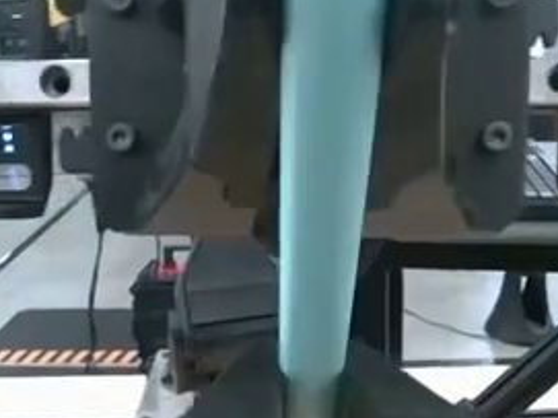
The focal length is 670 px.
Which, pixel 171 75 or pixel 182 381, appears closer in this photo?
pixel 171 75

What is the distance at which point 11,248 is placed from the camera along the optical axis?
372.0 centimetres

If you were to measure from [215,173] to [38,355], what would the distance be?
2575mm

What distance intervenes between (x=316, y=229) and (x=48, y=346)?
264.0cm

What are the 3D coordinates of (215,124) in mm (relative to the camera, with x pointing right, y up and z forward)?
(-9, 11, 88)

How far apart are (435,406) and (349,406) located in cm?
1.3

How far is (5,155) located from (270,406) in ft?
0.328

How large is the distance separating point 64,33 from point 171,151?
5.9 centimetres

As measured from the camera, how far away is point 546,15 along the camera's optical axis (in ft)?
0.486

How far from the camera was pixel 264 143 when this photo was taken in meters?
0.093

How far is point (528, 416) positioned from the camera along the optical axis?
19.68 inches

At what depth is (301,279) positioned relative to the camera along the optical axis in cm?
8.3

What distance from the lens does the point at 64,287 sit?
3.111 meters

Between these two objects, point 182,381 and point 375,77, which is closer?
point 375,77

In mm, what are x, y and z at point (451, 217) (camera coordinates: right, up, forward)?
(31, -2, 124)

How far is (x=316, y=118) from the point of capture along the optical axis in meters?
0.071

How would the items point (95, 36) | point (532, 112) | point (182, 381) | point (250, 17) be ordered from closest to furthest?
point (250, 17), point (95, 36), point (532, 112), point (182, 381)

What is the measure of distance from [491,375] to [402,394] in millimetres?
539

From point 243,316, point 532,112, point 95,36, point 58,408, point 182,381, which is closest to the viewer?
point 95,36

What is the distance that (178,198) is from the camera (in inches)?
4.48

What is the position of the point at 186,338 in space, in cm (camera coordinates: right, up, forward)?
(-6.2, -8.6, 43.4)

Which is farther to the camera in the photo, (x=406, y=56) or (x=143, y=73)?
(x=143, y=73)

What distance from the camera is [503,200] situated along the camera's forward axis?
0.123 meters
